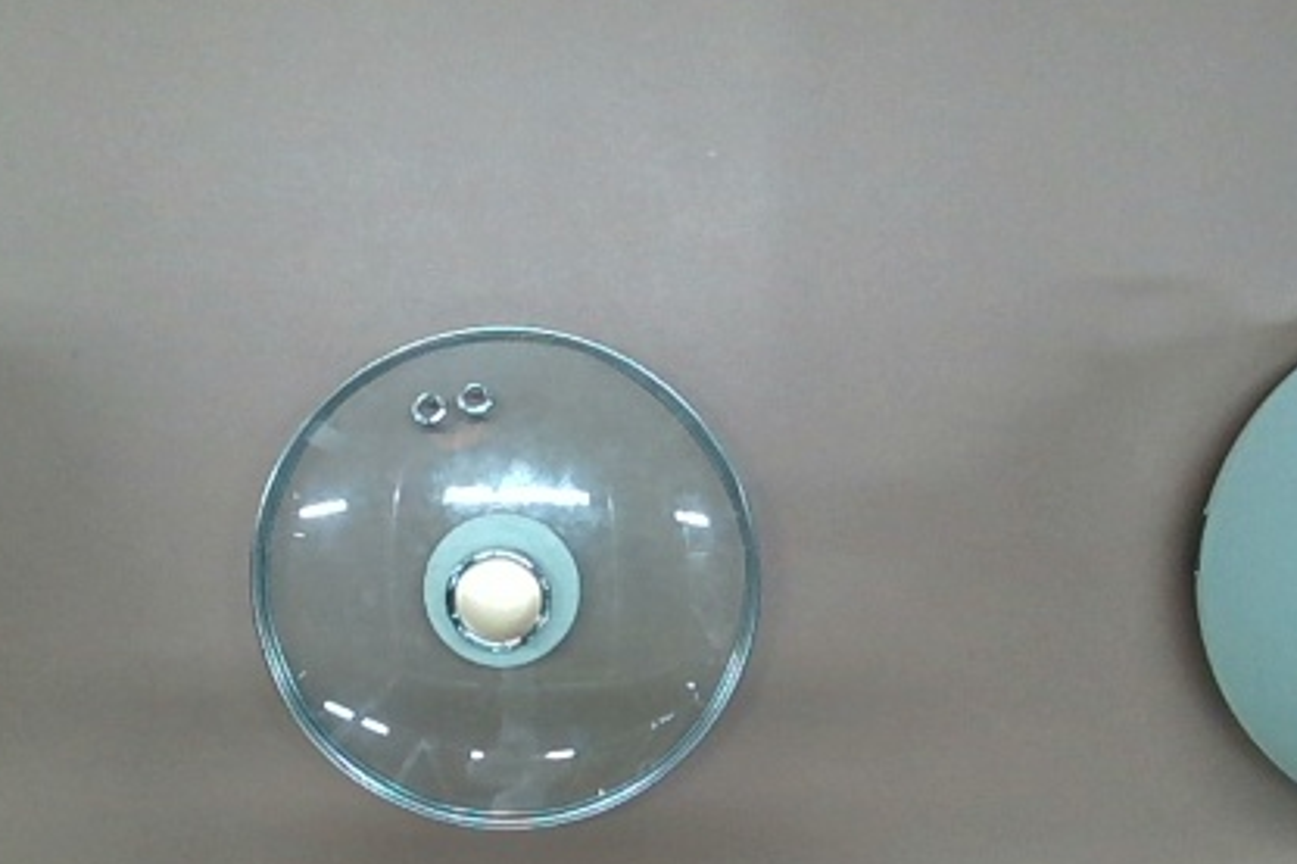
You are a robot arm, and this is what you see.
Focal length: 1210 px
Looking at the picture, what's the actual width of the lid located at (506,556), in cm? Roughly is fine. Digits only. 24
